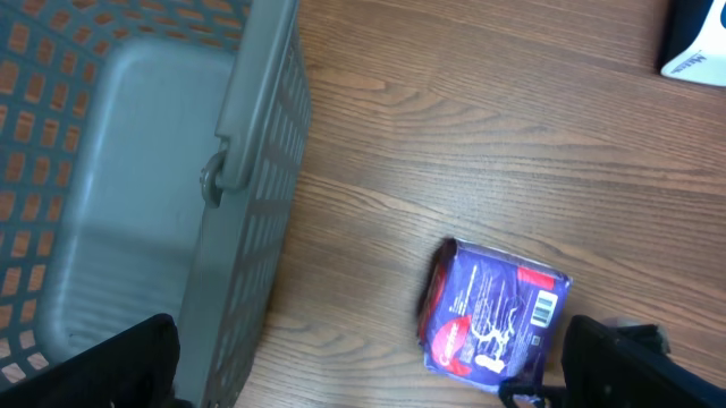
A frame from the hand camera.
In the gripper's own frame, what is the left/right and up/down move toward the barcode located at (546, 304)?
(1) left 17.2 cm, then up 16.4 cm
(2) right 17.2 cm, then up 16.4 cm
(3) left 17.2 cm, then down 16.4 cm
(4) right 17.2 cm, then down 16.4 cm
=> 4
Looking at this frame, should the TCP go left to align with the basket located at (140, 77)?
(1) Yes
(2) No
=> 1
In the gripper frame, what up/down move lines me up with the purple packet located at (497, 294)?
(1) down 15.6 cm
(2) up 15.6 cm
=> 1
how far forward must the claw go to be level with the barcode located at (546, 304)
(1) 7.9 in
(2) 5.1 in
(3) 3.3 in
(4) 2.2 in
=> 1
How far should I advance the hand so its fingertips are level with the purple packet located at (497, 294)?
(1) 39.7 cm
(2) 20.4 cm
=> 2
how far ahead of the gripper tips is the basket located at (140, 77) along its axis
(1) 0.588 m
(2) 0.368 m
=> 2
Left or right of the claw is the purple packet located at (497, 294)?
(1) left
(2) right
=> 2
